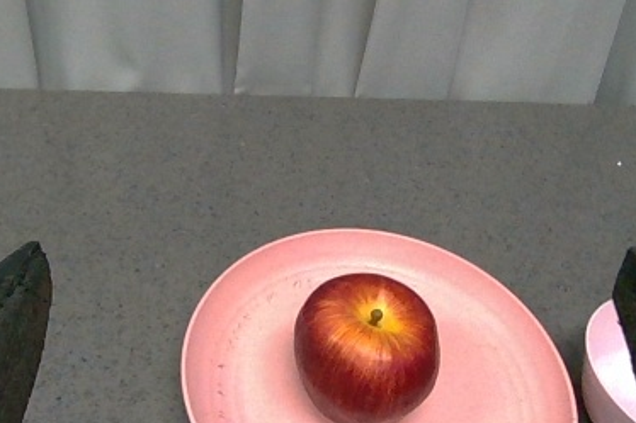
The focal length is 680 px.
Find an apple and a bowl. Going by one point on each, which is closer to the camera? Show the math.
Apple: at (364, 330), depth ≈ 35.8 cm
Bowl: at (611, 389), depth ≈ 40.6 cm
Compare the depths: 35.8 < 40.6
Answer: apple
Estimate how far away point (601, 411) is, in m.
0.383
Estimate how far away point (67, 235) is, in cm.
51.2
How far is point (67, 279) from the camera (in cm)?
47.4
